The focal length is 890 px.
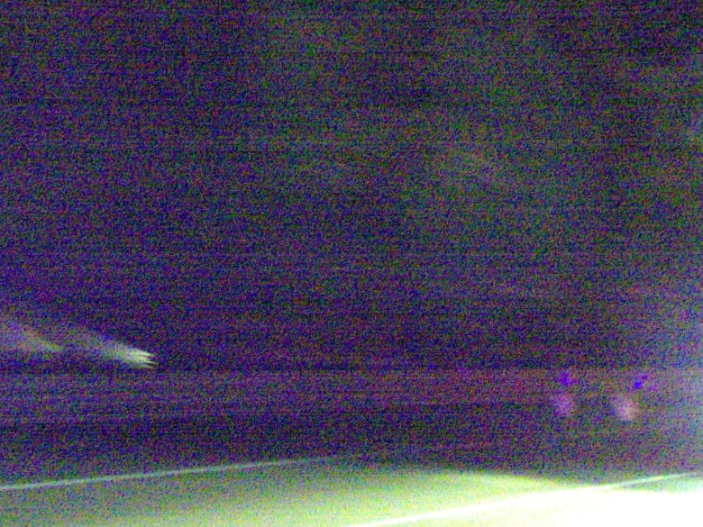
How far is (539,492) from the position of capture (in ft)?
29.9

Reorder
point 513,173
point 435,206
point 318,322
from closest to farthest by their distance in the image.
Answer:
point 318,322, point 435,206, point 513,173

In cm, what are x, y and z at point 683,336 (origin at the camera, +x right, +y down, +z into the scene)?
(1140, 244, 3096)

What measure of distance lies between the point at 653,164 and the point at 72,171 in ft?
75.9

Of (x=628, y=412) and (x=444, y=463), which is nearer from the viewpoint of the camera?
(x=444, y=463)

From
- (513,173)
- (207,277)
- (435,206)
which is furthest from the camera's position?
(513,173)

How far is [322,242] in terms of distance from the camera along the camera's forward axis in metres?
22.5

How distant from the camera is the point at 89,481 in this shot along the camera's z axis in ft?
31.2

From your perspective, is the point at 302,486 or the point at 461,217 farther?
the point at 461,217

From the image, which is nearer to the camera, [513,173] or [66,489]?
[66,489]

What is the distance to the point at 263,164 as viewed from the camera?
2126cm

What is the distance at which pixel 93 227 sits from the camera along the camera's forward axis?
1807 centimetres

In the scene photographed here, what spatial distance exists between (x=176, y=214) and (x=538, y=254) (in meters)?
12.1

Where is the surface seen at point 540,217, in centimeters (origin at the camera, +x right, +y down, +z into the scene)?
(531, -121, 2554)

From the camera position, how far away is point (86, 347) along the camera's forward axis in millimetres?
17664

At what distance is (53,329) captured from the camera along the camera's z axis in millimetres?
17317

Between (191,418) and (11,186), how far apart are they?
5459 millimetres

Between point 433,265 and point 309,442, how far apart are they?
38.0 ft

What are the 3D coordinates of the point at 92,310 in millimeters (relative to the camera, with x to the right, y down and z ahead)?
(-5213, 909, 17882)

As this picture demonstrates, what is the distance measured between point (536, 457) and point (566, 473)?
4.89 feet

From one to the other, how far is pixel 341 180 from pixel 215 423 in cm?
788

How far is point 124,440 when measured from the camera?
13778 millimetres

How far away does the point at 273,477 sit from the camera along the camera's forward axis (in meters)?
10.0
